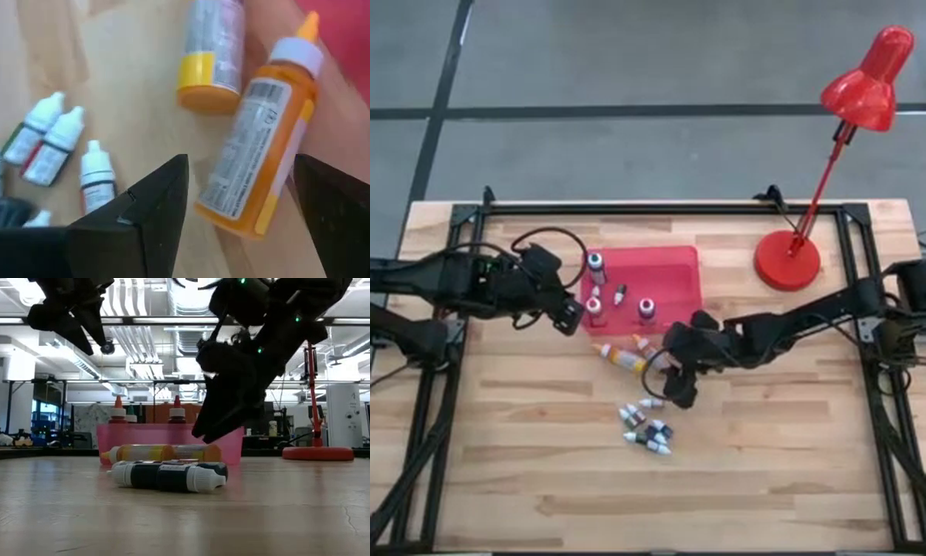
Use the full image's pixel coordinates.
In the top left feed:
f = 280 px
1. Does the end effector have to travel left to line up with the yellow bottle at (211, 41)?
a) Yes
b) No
a) Yes
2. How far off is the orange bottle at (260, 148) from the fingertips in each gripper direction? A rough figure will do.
right by 1 centimetre, up by 0 centimetres and forward by 1 centimetre
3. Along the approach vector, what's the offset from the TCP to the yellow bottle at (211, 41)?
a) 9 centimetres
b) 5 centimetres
b) 5 centimetres
